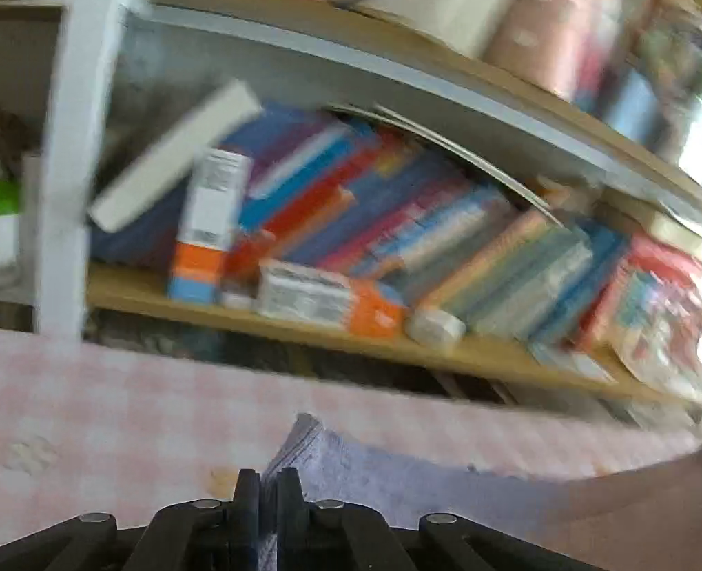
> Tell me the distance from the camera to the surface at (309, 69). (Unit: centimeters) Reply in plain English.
Relative to the camera, the surface at (309, 69) sits at a depth of 62.1 cm.
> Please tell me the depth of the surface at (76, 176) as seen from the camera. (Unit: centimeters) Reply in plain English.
The camera sees the surface at (76, 176) at a depth of 35.9 cm.
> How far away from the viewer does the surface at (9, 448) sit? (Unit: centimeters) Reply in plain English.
The surface at (9, 448) lies at roughly 26.7 cm from the camera.
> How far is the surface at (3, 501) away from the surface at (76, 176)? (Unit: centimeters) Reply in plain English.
The estimated distance from the surface at (76, 176) to the surface at (3, 501) is 25.0 cm.
